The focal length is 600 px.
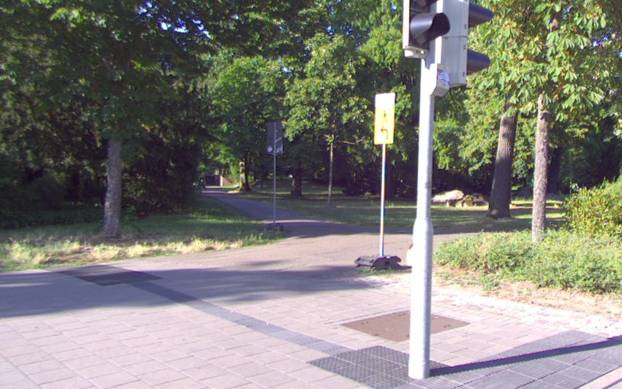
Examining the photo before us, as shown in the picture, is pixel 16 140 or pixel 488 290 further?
pixel 16 140

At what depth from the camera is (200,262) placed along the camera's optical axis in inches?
418

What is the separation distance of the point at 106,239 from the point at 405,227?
27.1 feet

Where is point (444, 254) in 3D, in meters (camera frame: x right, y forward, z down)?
(2.25, 9.88, 0.97)

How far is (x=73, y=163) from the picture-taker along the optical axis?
19273 millimetres

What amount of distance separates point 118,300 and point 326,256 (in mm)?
4642

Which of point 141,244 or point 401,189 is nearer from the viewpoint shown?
point 141,244

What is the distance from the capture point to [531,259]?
859cm

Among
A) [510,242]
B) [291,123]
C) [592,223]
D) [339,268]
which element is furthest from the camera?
[291,123]

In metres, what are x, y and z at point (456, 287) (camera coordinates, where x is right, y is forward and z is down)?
(2.09, 8.44, 1.28)

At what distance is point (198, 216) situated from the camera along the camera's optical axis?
2066cm

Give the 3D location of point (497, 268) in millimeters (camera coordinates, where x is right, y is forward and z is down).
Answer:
(2902, 9087, 1110)

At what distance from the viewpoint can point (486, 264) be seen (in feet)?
30.2

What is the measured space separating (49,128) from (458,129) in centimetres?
2240

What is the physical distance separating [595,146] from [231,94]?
1618 inches

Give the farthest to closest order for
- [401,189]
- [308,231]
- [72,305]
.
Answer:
[401,189]
[308,231]
[72,305]

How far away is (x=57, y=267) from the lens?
415 inches

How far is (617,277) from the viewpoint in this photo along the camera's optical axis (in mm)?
7642

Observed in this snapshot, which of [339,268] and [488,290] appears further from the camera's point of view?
[339,268]

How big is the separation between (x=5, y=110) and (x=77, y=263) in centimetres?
1007

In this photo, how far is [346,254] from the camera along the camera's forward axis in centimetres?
1167

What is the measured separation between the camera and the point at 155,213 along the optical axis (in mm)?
22526

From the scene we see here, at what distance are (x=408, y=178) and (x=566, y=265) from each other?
46.7m
